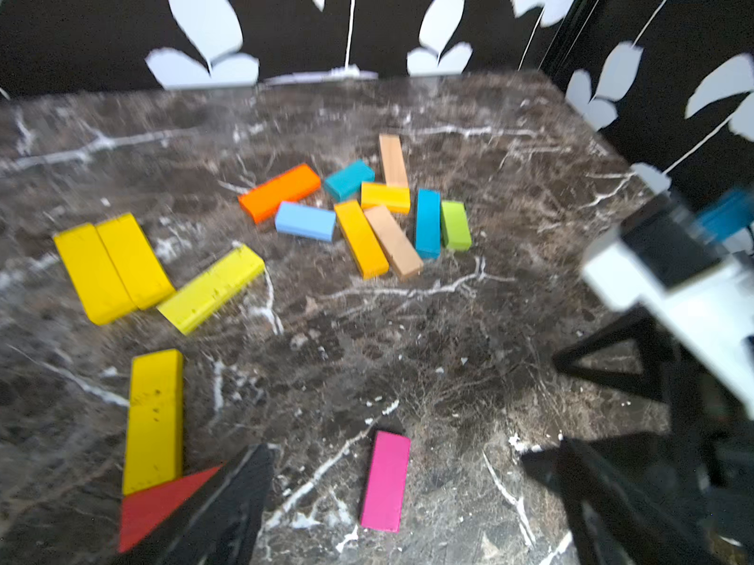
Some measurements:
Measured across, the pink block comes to 1.1 inches.
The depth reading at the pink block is 9.6 inches.
